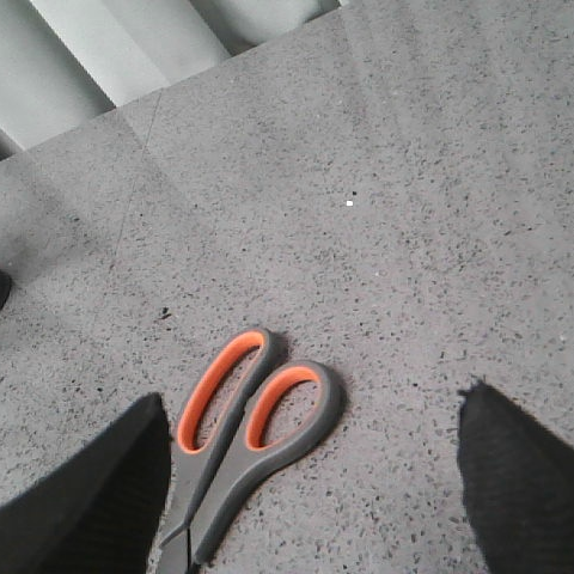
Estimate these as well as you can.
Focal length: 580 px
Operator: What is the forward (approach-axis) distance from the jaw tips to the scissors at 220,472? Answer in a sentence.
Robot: Measured along the approach axis, the fingertips are short of the scissors at 220,472 by 109 millimeters.
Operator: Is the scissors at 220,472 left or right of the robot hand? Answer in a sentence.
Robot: Horizontally, the scissors at 220,472 is offset from the gripper to the left.
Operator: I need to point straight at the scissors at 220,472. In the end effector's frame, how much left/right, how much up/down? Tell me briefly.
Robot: The gripper should go 42 millimeters left and 98 millimeters down.
